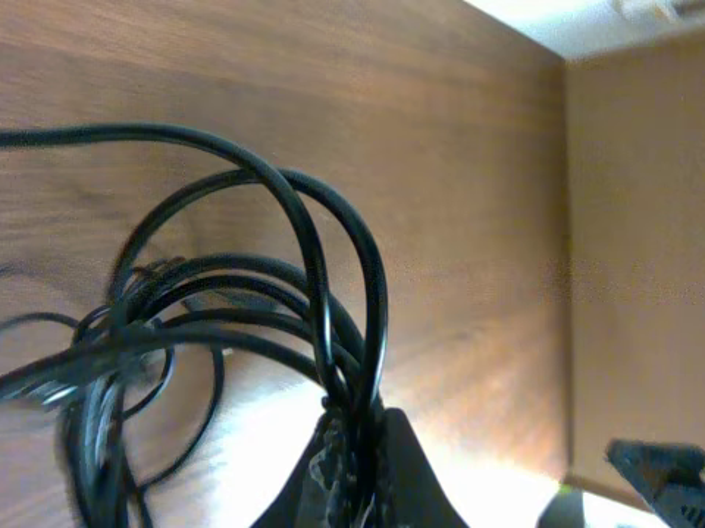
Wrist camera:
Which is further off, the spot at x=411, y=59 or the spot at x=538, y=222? Given the spot at x=411, y=59 and the spot at x=538, y=222, the farther one from the lens is the spot at x=538, y=222.
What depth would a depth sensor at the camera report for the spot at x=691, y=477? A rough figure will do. The camera is separated from the spot at x=691, y=477 by 35 cm.
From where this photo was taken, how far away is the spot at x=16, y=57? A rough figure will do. The spot at x=16, y=57 sits 25 cm from the camera.
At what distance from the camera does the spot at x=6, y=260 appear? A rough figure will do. The distance from the camera to the spot at x=6, y=260 comes out to 25 cm.
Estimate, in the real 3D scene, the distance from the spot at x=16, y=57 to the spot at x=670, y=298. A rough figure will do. Straight-line distance, the spot at x=16, y=57 to the spot at x=670, y=298: 93 cm.
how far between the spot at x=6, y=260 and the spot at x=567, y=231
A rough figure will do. The actual distance between the spot at x=6, y=260 and the spot at x=567, y=231 is close to 86 cm.
